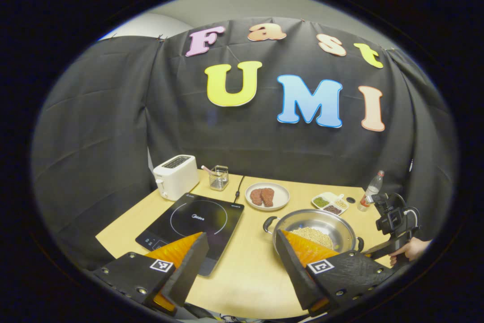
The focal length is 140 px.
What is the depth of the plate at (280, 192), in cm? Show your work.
Real size ≈ 21.7 cm
Edges: (245, 196), (289, 196)
Apparent size = 289 - 245 = 44 px
Depth = focal length * real size / apparent size = 140 * 21.7 / 44 = 69.0 cm
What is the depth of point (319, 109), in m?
0.648
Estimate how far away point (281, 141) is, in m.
0.782
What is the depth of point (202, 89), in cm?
75.4
